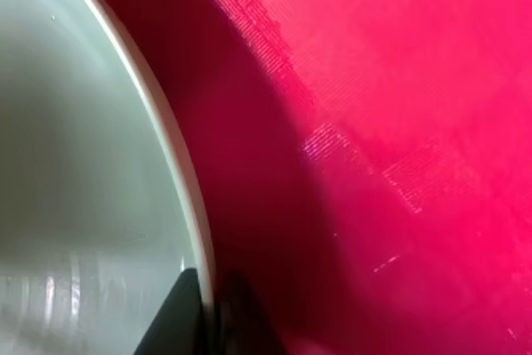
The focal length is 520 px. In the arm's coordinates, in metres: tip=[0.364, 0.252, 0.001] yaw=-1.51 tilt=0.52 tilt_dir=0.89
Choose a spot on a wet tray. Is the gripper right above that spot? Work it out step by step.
Wet tray: at (473, 56)
Going straight down, the gripper lands at: (225, 277)
Gap right in the picture ~ 0.042 m
Gap up in the picture ~ 0.043 m
Picture right, in the arm's axes = (cos(yaw), sin(yaw)) = (cos(-1.51), sin(-1.51)) = (0.061, -0.998)
Picture up, in the arm's axes = (-sin(yaw), cos(yaw)) = (0.998, 0.061)
Move = gap right * picture right + gap up * picture up = 0.042 * (0.061, -0.998) + 0.043 * (0.998, 0.061) = (0.045, -0.039) m
Target = tip + move = (0.364, 0.252) + (0.045, -0.039) = (0.409, 0.213) m
Distance to move = sqrt(0.045**2 + (-0.039)**2) = 0.060 m
Lined up (within 0.02 m)? 0.060 >= 0.02, so no
